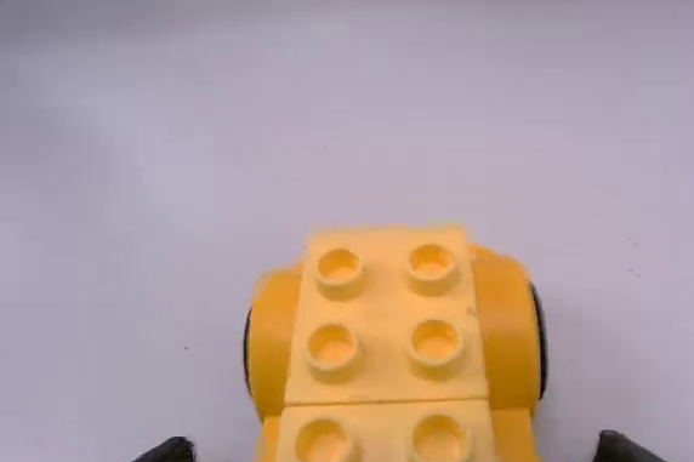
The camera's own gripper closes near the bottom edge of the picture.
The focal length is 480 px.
How close are the fingertips to the car @ (x=385, y=401), distance-wise in centimeters? A rough figure will do. Number only.
=> 3
